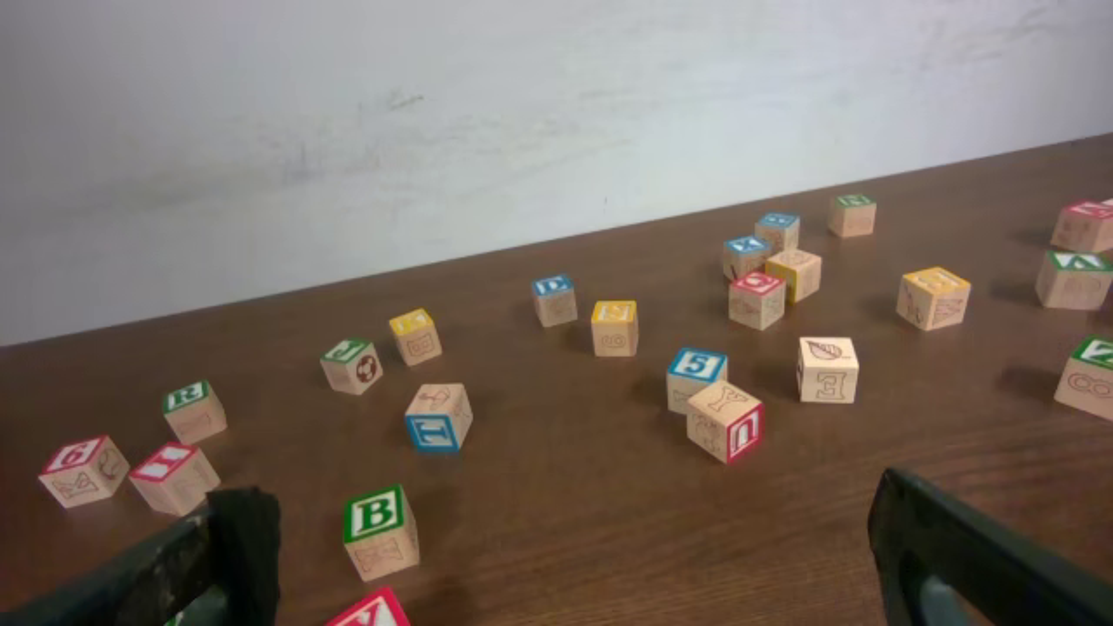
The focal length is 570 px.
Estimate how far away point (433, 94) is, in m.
0.543
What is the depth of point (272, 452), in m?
0.386
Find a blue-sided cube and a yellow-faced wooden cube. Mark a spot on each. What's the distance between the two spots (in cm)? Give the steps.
Blue-sided cube: at (698, 367), depth ≈ 35.0 cm
Yellow-faced wooden cube: at (616, 312), depth ≈ 41.9 cm
Difference in the image plane ≈ 5.6 cm
Depth difference = 41.9 − 35.0 = 6.9 cm
Total distance = √(difference in the image plane² + depth difference²) = √(5.6² + 6.9²) = 8.9 cm
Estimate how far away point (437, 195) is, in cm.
59.2
